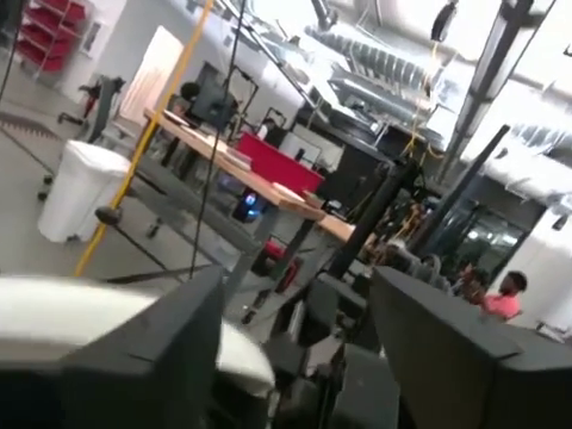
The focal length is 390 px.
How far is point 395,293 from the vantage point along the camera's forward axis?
0.294 ft

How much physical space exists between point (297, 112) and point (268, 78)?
580 mm

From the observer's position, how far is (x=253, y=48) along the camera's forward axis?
5024 millimetres

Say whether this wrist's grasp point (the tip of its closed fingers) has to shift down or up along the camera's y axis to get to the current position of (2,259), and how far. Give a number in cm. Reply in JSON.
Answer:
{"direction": "down", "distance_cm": 21.7}

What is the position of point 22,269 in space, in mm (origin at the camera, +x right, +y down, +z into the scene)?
(-1407, 295, 1958)

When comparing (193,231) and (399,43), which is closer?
(193,231)

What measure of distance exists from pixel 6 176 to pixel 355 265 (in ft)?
9.262

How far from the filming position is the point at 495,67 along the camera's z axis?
2421 mm

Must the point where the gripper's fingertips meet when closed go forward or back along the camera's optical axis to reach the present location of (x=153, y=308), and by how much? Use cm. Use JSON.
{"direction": "back", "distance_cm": 3.5}

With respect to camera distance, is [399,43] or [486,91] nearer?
[486,91]

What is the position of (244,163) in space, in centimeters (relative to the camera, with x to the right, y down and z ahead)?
(-26.5, -32.1, 245.1)

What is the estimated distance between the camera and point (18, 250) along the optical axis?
2.083 meters

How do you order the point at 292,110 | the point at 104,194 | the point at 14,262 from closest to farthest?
the point at 14,262, the point at 104,194, the point at 292,110

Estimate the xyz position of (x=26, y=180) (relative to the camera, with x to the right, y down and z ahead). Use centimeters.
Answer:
(-201.4, -26.4, 286.6)

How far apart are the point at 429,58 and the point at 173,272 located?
10.836 ft

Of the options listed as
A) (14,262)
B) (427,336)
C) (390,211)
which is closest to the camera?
(427,336)

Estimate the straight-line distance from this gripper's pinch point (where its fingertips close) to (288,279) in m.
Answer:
3.640

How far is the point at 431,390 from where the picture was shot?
0.249 ft

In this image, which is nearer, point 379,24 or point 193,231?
point 193,231

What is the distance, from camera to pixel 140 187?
276.1cm

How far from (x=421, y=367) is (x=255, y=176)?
2.275m

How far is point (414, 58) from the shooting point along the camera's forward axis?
4.093 meters

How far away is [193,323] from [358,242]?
105.2cm

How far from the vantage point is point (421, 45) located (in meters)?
4.096

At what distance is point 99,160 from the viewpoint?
2.349 metres

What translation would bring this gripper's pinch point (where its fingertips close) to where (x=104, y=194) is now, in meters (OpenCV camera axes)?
(-1.195, -0.149, 2.347)

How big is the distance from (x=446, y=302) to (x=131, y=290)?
8.478 feet
